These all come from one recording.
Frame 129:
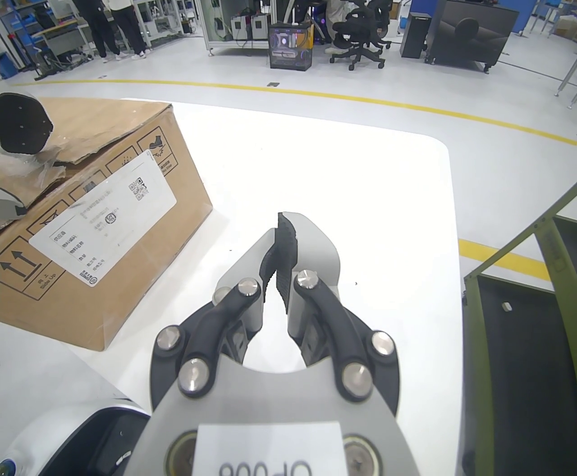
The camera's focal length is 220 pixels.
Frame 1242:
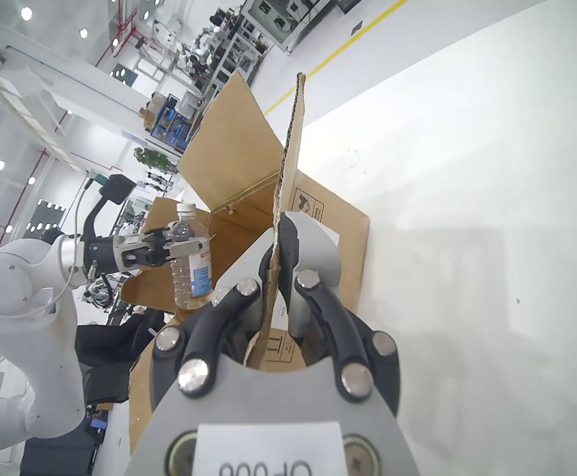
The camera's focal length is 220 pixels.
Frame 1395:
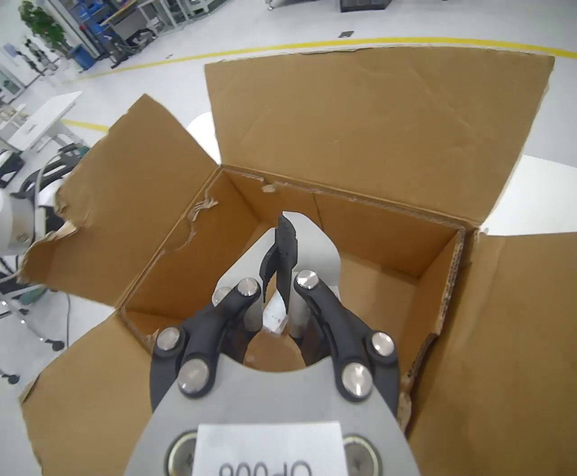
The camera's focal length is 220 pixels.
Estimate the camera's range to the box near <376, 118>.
about 6.7 inches

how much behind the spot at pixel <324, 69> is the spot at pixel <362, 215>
about 2.6 inches

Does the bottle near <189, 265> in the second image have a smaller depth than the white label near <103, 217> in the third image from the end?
nope

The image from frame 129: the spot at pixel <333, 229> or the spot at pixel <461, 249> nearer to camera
the spot at pixel <333, 229>

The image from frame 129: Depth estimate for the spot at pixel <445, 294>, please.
about 9.7 inches

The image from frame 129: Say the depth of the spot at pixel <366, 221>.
about 12.7 inches

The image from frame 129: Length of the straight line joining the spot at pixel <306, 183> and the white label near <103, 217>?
about 11.4 inches

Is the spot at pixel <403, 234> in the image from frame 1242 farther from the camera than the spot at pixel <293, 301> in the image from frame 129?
yep

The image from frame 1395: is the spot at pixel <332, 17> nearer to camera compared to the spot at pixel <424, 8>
nope

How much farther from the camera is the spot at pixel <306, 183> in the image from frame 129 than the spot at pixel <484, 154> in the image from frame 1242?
6.0 inches

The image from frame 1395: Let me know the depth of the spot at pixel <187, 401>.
about 2.1 inches

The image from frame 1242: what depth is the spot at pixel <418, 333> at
about 8.9 inches

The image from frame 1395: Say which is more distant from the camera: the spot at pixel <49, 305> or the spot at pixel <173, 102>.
the spot at pixel <173, 102>

